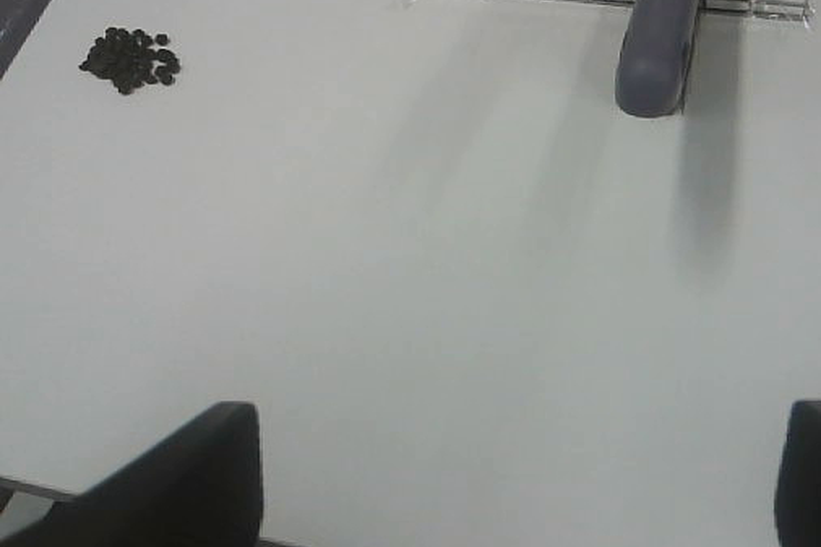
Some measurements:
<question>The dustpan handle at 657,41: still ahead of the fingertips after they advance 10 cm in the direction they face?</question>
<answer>yes</answer>
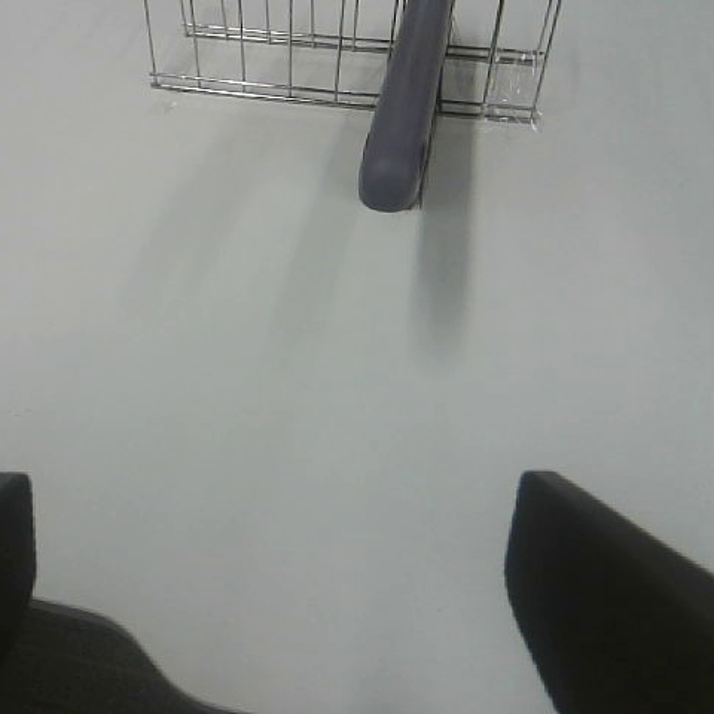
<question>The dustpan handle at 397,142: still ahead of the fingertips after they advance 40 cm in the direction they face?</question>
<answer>no</answer>
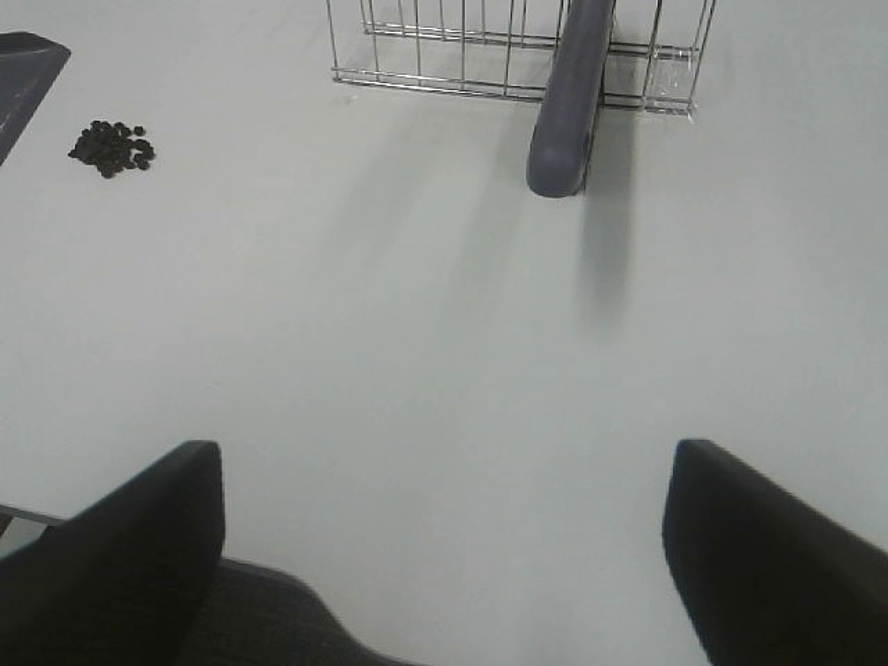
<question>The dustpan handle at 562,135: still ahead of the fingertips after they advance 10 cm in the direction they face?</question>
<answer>yes</answer>
